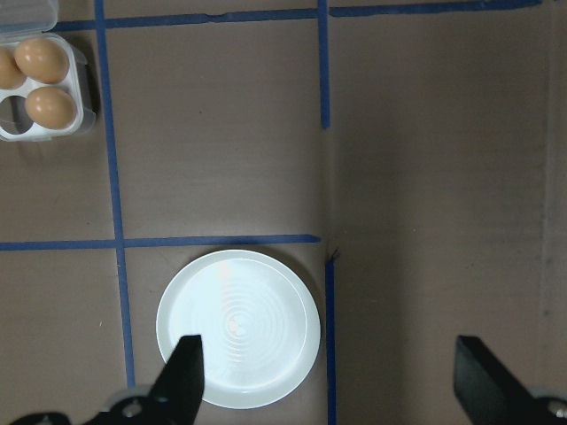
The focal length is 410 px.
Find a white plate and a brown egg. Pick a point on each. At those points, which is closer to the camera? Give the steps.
White plate: pixel (236, 297), depth ≈ 46.1 cm
Brown egg: pixel (42, 59), depth ≈ 38.6 cm
Comparison: 38.6 < 46.1
Closer to the camera: brown egg
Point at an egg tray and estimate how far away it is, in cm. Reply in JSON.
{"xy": [75, 83], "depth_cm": 41.4}
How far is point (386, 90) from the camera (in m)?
0.432
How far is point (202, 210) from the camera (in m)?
0.456
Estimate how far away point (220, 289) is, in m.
0.460
